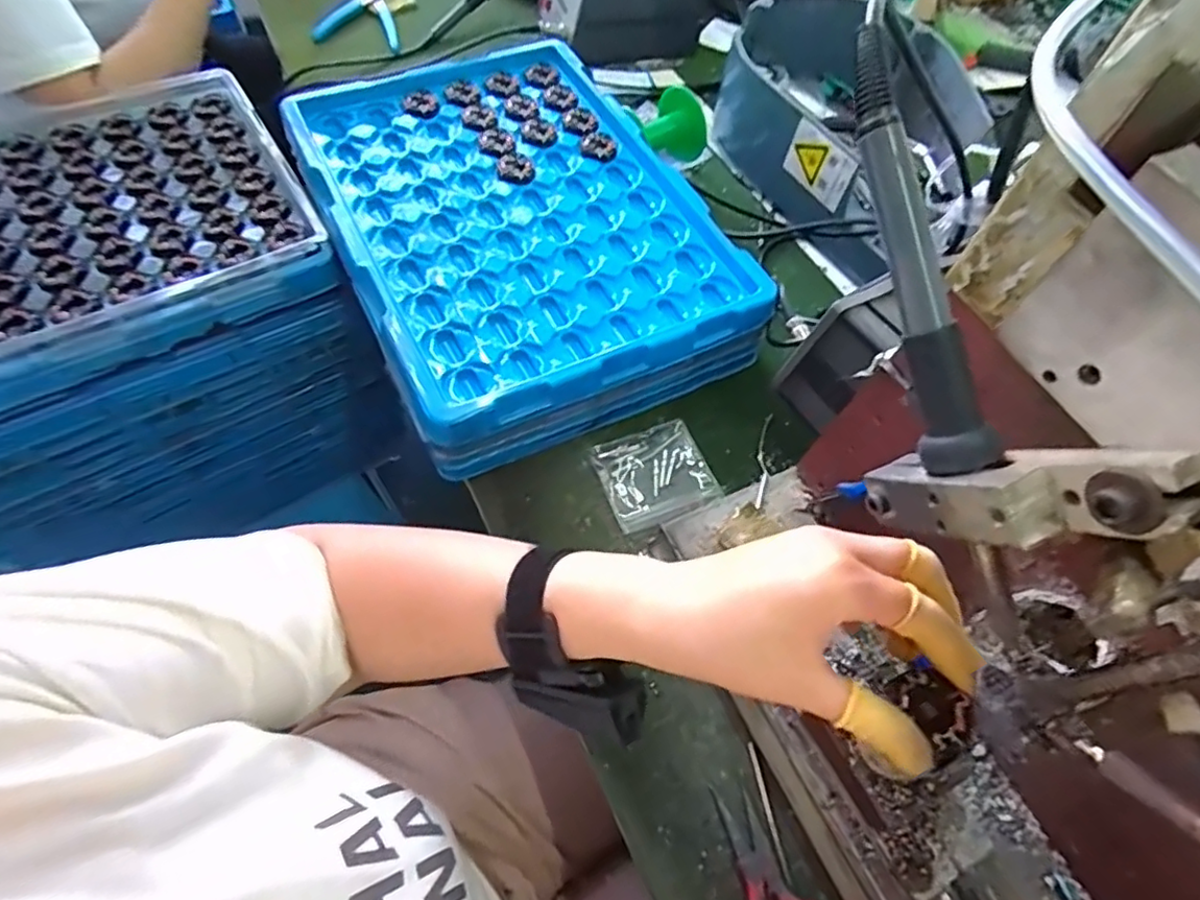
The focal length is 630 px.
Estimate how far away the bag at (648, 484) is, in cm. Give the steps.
Endpoints: (604, 495), (701, 451)
Physical span ≈ 7.7 cm
Apparent span = √((701 - 604)² + (495 - 451)²) = 107 px
Depth = focal length · physical span / apparent span = 630 · 7.7 / 107 = 45.3 cm
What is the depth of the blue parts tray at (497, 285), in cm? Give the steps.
Endpoints: (440, 62), (603, 427)
Physical span ≈ 33.2 cm
Apparent span = √((603 - 440)² + (427 - 62)²) = 400 px
Depth = focal length · physical span / apparent span = 630 · 33.2 / 400 = 52.3 cm
